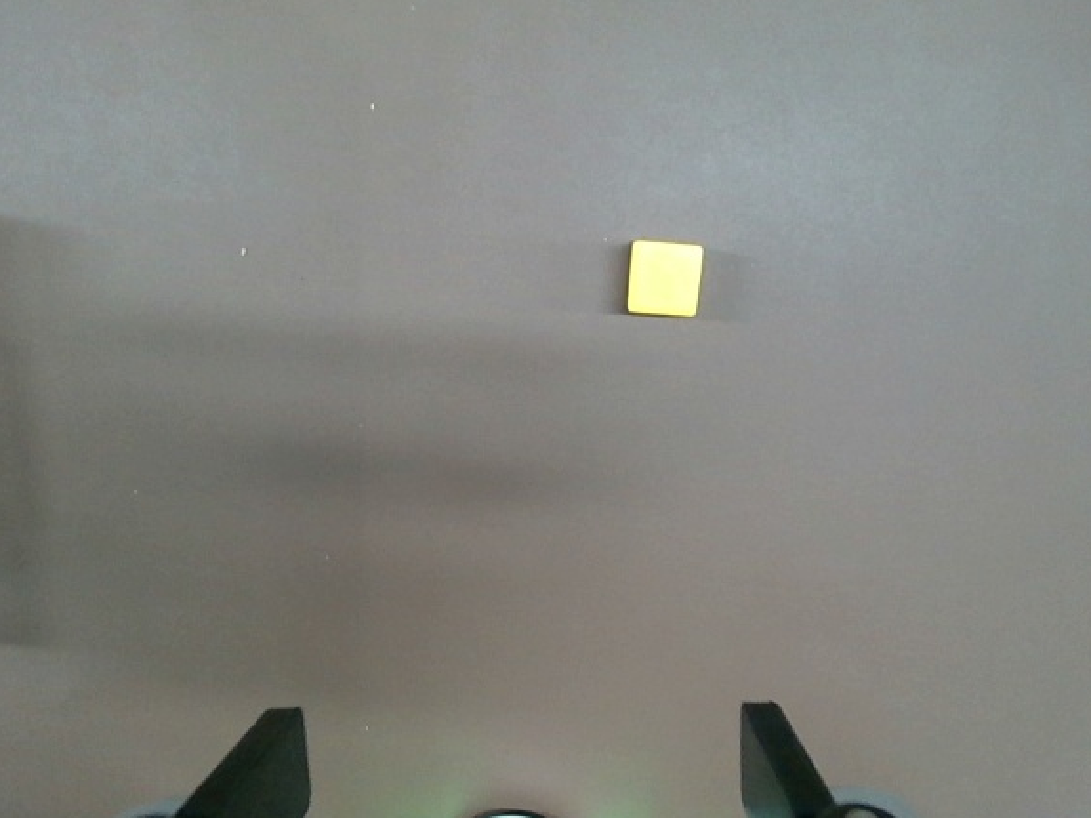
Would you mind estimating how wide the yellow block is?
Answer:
5.1 cm
